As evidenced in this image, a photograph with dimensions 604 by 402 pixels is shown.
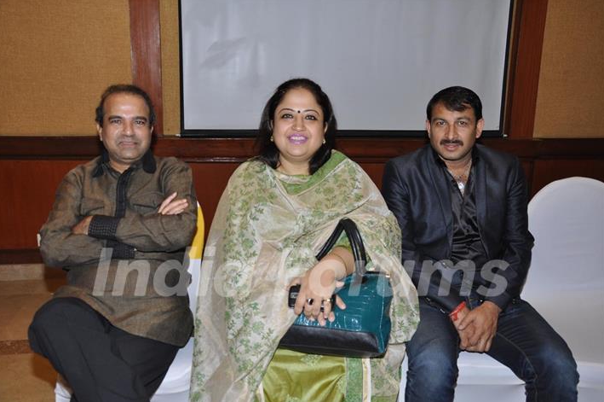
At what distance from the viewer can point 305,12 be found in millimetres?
3325

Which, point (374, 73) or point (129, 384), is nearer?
point (129, 384)

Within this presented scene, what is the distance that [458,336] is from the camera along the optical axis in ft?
6.07

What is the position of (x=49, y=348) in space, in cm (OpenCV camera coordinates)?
(-76, 44, 156)

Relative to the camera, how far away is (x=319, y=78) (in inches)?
136

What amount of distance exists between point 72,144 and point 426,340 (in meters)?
2.52

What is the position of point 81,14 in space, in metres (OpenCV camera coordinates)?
(-1.34, -1.13, 3.15)

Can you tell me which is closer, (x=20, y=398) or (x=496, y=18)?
(x=20, y=398)

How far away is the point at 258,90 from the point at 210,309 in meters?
1.93

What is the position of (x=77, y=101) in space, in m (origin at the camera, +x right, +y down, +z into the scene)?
(-1.41, -0.62, 3.25)

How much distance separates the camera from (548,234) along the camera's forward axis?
214cm

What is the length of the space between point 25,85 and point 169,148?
95 centimetres

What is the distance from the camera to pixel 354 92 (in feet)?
11.5

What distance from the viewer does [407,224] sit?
2.02 meters

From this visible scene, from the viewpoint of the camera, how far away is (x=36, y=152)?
3.25 m

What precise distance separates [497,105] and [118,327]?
2.95m

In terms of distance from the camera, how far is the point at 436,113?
1986 millimetres

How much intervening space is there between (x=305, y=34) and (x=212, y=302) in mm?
2134

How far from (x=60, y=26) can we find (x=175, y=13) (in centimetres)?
69

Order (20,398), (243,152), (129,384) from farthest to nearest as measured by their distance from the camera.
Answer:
(243,152), (20,398), (129,384)

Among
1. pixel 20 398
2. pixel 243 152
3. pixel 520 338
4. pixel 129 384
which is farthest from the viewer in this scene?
pixel 243 152

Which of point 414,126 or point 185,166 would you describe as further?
point 414,126

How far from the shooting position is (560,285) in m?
2.18
